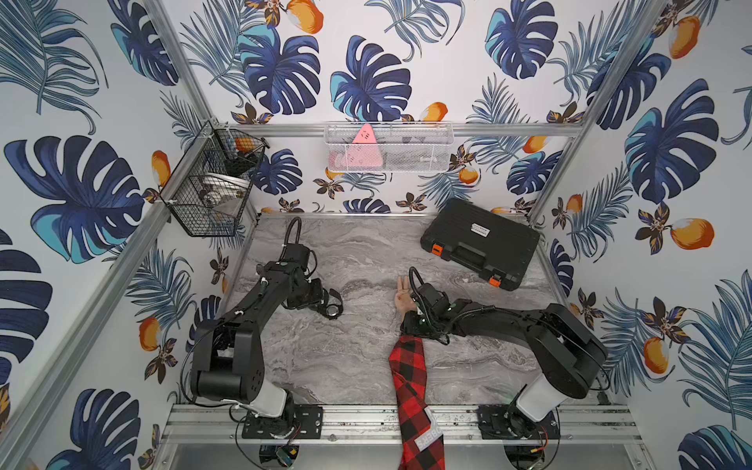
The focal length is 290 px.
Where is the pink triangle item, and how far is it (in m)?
(365, 147), 0.938 m
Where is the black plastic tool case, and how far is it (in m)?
(495, 245), 1.088 m
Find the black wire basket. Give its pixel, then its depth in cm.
(205, 194), 85.3 cm
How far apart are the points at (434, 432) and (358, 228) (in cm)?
75.1
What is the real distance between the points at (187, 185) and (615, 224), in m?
1.188
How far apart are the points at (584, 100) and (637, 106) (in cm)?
16.6
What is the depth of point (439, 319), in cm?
68.4
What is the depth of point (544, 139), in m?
0.995
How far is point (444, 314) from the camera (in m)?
0.675
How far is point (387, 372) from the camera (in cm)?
84.0
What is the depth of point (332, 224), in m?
1.221
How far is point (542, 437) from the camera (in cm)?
73.6
